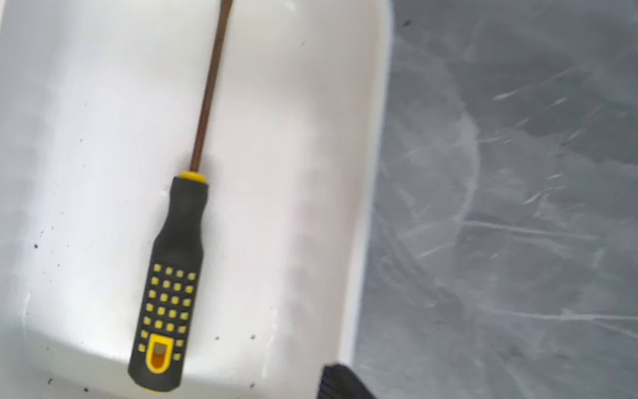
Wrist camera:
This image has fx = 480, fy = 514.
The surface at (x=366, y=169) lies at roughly 20.5cm from the camera.
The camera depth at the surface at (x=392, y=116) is 27.6cm.
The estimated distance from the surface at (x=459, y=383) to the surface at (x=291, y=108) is 15.2cm.
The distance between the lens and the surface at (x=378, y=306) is 27.8cm.
